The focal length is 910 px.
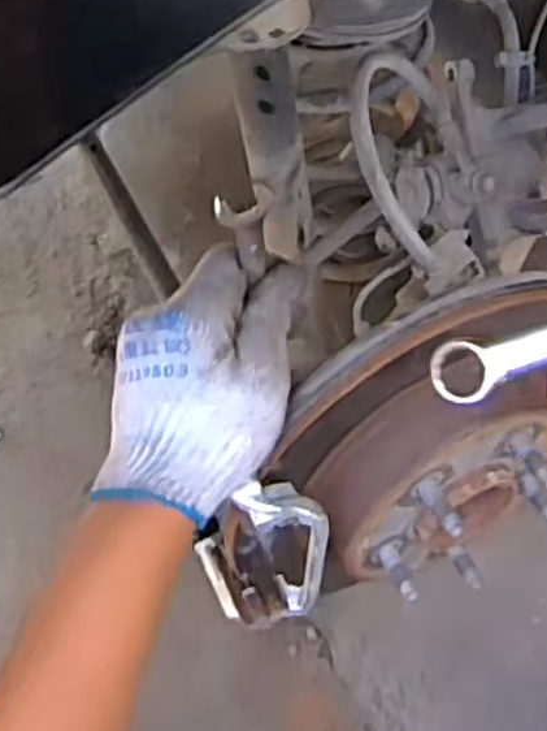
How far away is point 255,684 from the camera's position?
42.04 inches

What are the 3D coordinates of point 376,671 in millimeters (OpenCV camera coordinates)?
(112, 315, 1039)

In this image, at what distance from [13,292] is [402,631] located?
2.598 ft

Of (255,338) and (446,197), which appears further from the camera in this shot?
(446,197)

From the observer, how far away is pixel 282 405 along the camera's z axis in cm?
49.3

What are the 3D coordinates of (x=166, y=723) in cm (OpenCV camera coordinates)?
(-10.9, 36.5, 105.7)

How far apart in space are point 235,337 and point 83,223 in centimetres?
107.0

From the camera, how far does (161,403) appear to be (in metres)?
0.481

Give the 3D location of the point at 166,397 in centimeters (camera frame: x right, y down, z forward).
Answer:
(-5.4, 1.4, 47.9)

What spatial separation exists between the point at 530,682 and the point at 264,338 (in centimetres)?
63.9

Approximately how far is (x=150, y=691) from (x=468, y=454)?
0.619m

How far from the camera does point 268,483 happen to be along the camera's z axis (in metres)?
0.555

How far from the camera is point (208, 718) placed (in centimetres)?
105.9

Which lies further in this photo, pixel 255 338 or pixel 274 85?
pixel 274 85

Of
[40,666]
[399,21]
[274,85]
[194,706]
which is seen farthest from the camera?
[194,706]

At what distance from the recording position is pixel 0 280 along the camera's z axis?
1.464 meters

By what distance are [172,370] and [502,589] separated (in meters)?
0.646

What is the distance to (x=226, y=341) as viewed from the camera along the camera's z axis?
1.585 feet

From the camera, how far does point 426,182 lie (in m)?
0.620

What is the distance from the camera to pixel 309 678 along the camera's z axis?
1.072 meters

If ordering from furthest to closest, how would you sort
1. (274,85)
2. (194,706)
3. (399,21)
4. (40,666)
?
(194,706) → (399,21) → (274,85) → (40,666)

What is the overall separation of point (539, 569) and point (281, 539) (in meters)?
0.448

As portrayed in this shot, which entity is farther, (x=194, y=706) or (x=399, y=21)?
(x=194, y=706)
